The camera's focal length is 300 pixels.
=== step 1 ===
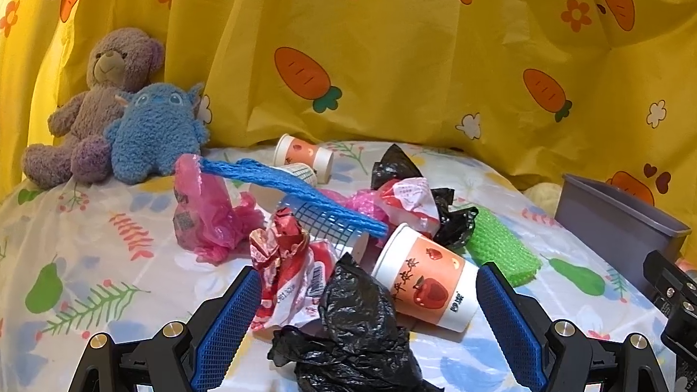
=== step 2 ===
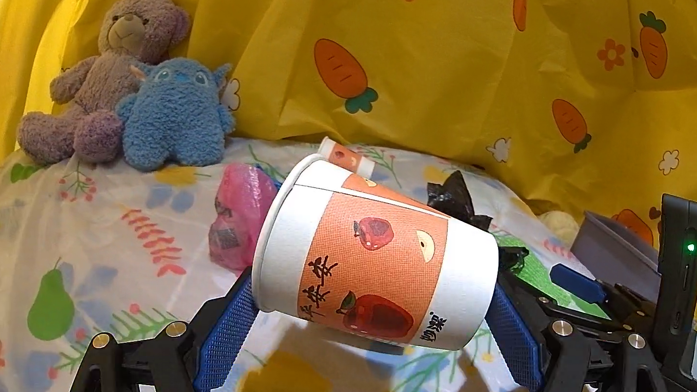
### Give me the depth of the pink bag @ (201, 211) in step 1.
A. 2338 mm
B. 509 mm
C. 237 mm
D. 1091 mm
C

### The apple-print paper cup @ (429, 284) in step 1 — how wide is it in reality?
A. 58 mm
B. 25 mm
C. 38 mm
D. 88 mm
A

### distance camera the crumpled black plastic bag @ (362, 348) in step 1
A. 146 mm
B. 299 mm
A

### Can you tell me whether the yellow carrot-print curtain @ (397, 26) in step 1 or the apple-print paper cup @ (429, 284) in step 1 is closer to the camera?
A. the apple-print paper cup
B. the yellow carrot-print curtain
A

